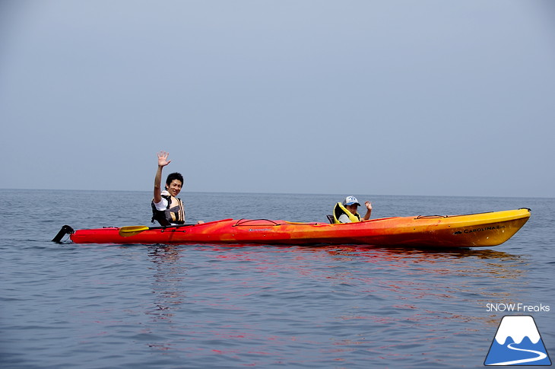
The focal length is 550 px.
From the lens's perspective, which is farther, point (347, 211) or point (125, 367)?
point (347, 211)

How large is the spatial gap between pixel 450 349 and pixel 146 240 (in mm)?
9388

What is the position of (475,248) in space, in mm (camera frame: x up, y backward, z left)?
(-1608, -13938, -4988)

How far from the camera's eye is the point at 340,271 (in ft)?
31.9

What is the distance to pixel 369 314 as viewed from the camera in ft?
21.7

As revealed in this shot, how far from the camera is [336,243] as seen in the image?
13078 mm

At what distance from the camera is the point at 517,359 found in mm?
5008

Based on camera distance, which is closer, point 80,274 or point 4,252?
point 80,274

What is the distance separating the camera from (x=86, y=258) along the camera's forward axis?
1166cm

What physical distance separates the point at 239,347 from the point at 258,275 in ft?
13.3

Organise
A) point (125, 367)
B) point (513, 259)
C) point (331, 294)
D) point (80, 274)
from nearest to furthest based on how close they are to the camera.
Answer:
point (125, 367) → point (331, 294) → point (80, 274) → point (513, 259)

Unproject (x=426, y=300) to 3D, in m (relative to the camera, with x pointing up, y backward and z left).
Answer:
(-1.55, -7.45, -2.00)

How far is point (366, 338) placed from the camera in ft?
18.6

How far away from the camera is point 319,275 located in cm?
938

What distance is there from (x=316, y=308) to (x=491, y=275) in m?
4.07

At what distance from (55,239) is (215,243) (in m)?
4.48

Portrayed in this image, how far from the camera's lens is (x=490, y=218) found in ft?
40.7

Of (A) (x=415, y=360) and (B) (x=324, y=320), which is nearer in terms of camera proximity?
(A) (x=415, y=360)

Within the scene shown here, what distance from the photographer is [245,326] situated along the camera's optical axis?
6086 mm

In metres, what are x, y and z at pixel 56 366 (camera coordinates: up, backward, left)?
(-1.58, -4.82, 1.92)

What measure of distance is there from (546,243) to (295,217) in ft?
60.6

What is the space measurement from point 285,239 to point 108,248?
4.25 meters

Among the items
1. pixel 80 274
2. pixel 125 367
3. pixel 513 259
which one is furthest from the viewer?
pixel 513 259
